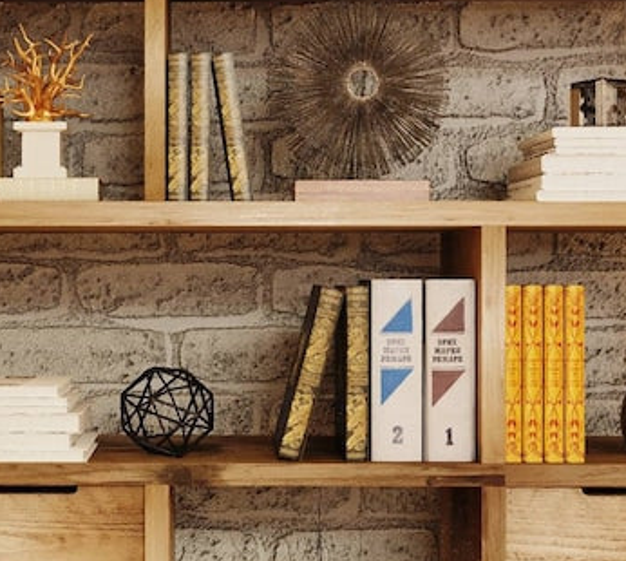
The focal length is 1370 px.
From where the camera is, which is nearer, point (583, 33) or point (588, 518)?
point (588, 518)

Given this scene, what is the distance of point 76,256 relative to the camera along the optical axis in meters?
2.33

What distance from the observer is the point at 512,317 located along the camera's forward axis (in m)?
2.00

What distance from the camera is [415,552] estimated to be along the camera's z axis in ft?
7.88

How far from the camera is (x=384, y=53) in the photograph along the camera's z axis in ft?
6.74

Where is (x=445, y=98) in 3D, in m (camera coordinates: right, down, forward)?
(0.20, -0.28, 2.11)

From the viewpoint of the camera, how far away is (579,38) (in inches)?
93.8

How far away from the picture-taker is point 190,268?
7.72 ft

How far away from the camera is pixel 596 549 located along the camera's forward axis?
1.99 m

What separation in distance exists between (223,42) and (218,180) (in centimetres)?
24

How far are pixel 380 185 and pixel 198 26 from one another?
0.57 m

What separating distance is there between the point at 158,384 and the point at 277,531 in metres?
0.35

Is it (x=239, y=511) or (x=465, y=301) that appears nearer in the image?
(x=465, y=301)

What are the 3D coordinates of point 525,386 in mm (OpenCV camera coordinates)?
(301, 150, 2002)

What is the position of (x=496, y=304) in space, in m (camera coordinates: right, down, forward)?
(0.26, 0.03, 1.96)

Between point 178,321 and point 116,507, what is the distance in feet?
1.62

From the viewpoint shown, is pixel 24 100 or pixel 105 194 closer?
pixel 24 100

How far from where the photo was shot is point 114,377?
2341 mm

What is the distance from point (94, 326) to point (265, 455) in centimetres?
44

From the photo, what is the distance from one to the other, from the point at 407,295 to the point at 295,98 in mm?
344

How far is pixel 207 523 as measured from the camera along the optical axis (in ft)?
7.80
